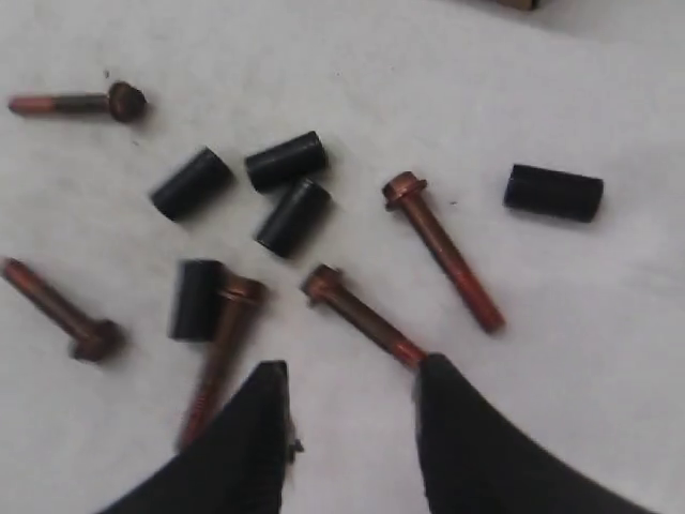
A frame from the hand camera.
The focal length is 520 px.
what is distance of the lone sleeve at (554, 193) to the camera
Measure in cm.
About 19.3 centimeters.
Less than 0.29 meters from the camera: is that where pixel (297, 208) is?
Yes.
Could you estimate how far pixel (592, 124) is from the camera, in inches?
About 8.3 inches.
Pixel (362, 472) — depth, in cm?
About 19.7 centimeters.
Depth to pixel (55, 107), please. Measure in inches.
About 9.8 inches.
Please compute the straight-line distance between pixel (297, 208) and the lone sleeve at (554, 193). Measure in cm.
About 9.7 centimeters.
